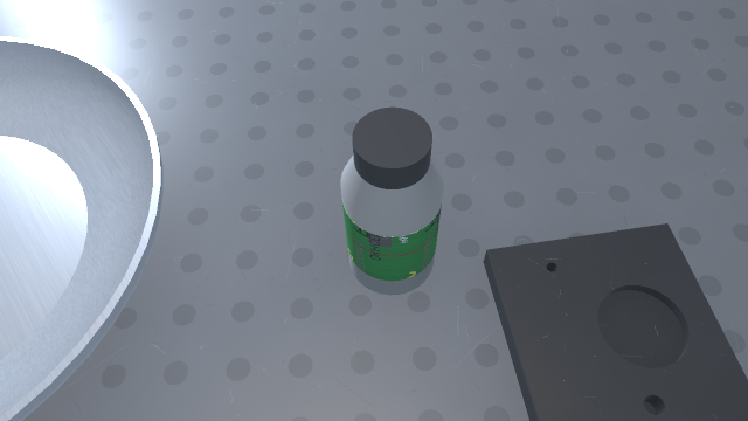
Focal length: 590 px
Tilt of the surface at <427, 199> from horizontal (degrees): 65
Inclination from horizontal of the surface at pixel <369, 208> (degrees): 65
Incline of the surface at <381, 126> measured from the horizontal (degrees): 0
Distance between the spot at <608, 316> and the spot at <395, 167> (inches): 5
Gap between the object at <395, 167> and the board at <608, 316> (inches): 1
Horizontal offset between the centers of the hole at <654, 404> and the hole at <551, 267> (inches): 3
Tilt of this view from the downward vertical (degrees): 34
